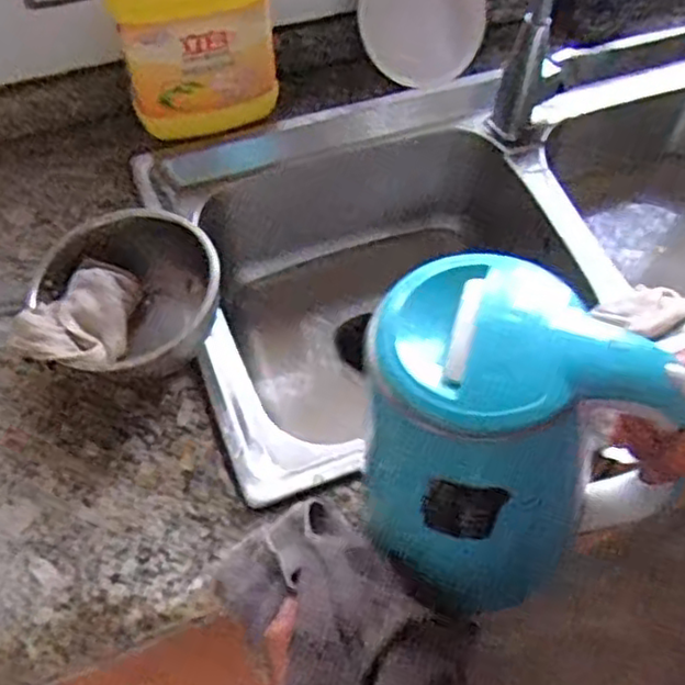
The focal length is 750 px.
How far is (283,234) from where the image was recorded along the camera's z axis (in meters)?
0.92

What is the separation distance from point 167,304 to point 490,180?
0.44 m

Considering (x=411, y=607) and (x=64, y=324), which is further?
(x=64, y=324)

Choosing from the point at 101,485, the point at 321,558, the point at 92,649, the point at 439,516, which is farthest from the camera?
the point at 101,485

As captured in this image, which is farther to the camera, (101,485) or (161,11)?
(161,11)

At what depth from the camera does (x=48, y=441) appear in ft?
2.11

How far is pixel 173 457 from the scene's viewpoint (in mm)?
636

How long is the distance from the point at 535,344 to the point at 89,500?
39.7 cm

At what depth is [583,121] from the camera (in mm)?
911

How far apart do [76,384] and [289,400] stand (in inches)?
12.31

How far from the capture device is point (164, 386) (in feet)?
2.19

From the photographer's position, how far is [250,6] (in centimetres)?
73.5

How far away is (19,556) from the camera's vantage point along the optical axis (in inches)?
23.33

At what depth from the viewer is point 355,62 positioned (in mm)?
868

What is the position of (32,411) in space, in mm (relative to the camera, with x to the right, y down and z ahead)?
(-261, 60, 658)

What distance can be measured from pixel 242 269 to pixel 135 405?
0.981 ft

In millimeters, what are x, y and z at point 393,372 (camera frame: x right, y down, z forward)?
(27, 16, 378)

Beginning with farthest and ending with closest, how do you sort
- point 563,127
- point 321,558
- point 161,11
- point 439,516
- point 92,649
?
point 563,127 > point 161,11 > point 92,649 > point 321,558 > point 439,516

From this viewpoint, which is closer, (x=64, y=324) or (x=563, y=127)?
(x=64, y=324)

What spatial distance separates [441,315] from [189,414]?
31.9 centimetres

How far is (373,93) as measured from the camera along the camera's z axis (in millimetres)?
879

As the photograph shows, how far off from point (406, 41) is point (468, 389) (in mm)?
611

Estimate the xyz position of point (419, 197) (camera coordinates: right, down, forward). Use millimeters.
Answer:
(100, -181, 946)
